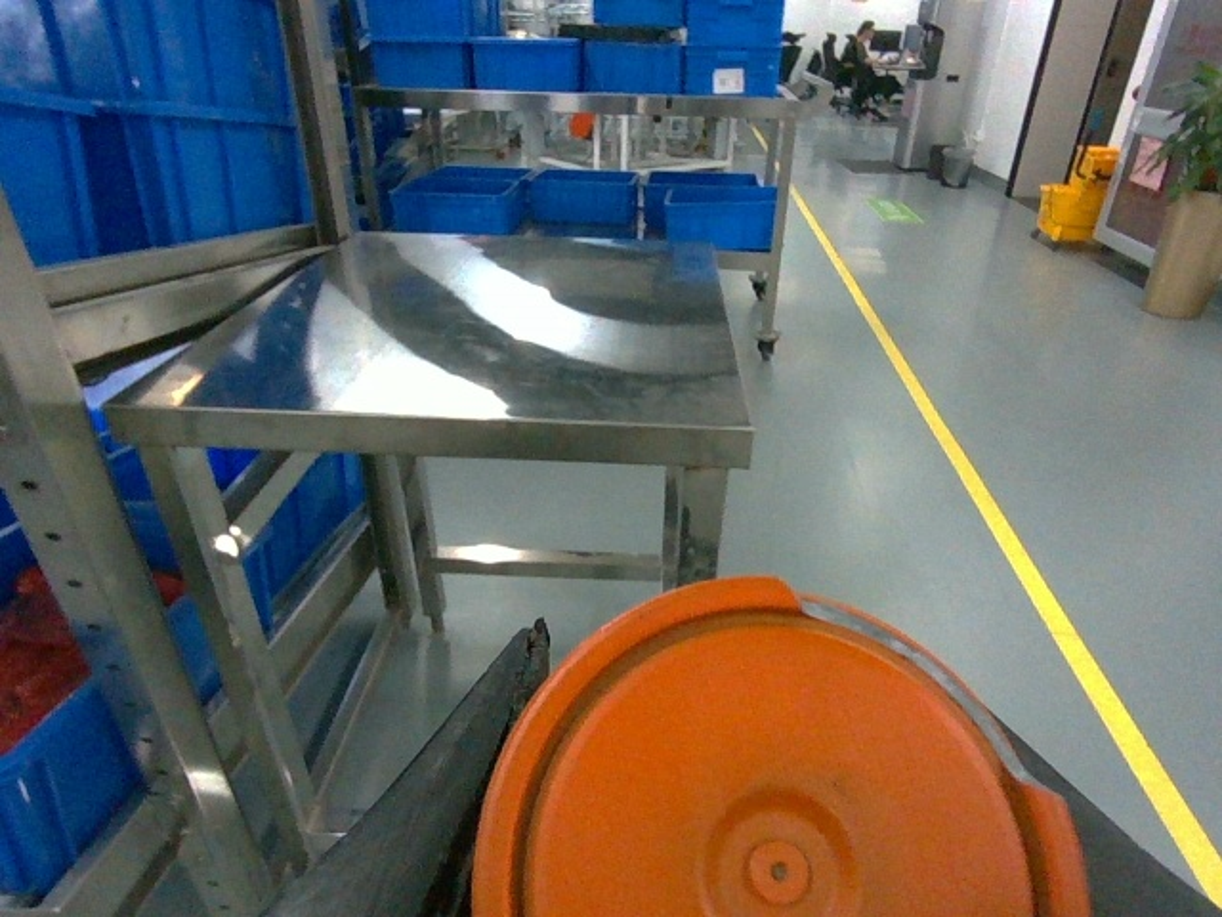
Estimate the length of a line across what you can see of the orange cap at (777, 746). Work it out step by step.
Actual size: about 4.4 cm
Opposite edges: (505, 746), (1011, 746)
Apparent size = 1011 - 505 = 506 px
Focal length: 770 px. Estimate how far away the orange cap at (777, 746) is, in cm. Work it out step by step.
Depth = focal length * actual size / apparent size = 770 * 4.4 / 506 = 6.7 cm
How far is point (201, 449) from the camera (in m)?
0.69
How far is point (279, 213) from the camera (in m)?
1.10
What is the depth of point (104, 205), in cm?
82.0
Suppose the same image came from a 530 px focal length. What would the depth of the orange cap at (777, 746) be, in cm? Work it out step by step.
Depth = focal length * actual size / apparent size = 530 * 4.4 / 506 = 4.6 cm
